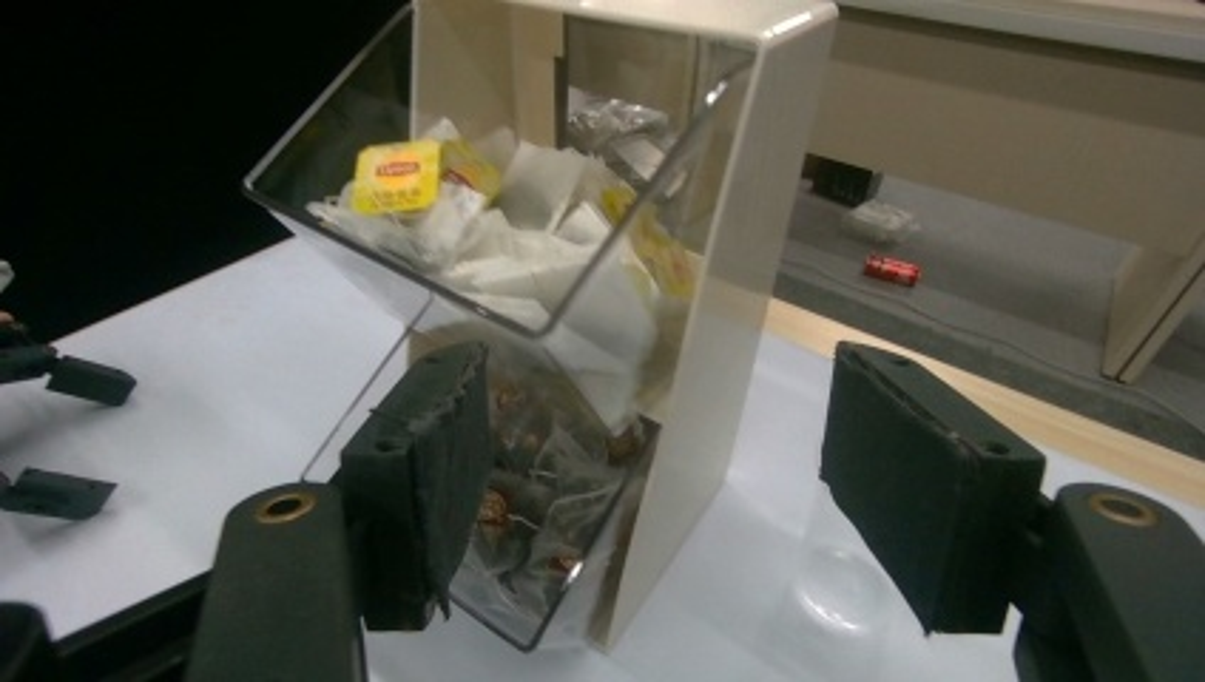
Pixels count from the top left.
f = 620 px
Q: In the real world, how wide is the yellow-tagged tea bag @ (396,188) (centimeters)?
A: The yellow-tagged tea bag @ (396,188) is approximately 2.8 cm in width.
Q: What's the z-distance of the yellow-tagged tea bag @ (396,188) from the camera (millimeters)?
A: Seen from the camera, the yellow-tagged tea bag @ (396,188) lies at a depth of 199 mm.
